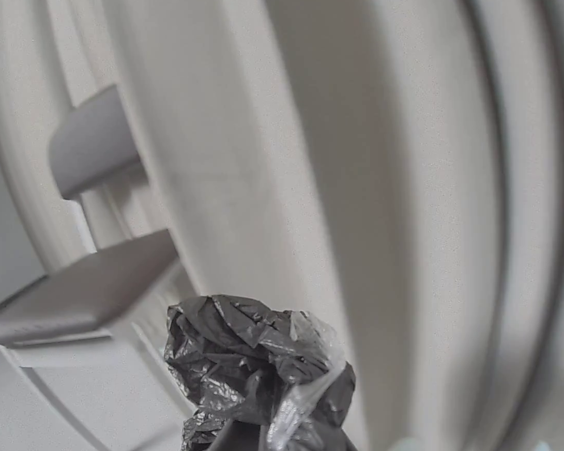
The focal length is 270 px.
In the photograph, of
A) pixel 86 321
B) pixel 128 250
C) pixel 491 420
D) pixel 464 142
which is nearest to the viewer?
pixel 464 142

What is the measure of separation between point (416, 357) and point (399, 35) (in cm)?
35.1

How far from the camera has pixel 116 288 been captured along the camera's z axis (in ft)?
0.99

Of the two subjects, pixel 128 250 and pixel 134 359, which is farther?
pixel 128 250

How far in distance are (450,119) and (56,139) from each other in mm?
798

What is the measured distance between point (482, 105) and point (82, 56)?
32.27 inches

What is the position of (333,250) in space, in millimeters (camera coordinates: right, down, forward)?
(43, 20, 220)

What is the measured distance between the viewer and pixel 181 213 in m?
0.34

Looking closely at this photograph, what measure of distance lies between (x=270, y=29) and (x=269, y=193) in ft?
0.65

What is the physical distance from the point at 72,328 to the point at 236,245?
241mm

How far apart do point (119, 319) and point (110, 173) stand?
1.467 feet

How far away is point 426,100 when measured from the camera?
0.454ft

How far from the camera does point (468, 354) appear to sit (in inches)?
7.14

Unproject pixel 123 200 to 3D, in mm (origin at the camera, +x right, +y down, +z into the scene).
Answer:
(-444, -76, 679)

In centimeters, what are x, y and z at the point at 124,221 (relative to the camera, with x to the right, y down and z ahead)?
(-47.0, -1.6, 72.4)

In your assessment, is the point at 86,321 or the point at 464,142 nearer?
the point at 464,142

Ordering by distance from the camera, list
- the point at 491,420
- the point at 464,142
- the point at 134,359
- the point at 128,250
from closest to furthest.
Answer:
the point at 464,142, the point at 491,420, the point at 134,359, the point at 128,250

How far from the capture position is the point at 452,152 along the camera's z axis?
5.44 inches

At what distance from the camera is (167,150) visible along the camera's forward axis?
0.31 m

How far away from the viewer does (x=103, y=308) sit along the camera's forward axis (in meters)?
0.27

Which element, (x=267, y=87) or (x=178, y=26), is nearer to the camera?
(x=267, y=87)

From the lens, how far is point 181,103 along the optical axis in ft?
0.97

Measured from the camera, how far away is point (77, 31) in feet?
1.60
